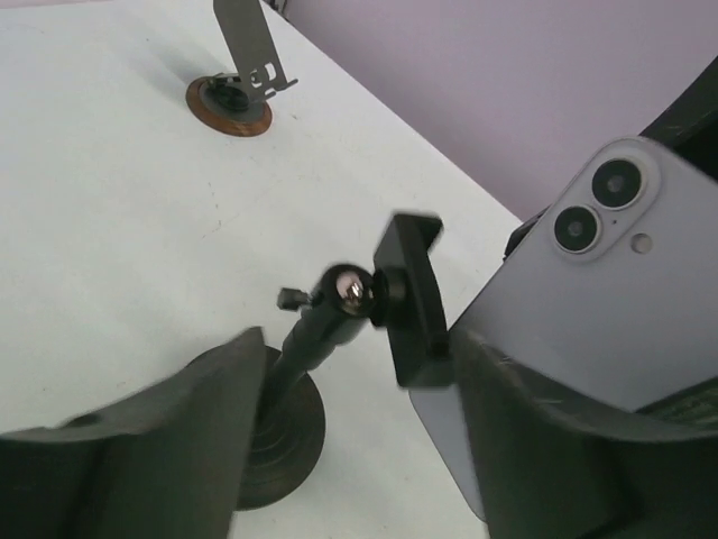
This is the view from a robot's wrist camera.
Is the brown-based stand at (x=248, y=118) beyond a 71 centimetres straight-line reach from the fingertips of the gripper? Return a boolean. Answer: false
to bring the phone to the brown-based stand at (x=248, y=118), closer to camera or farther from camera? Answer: farther
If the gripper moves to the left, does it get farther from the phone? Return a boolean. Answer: true
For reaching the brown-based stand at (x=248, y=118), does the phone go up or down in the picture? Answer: up
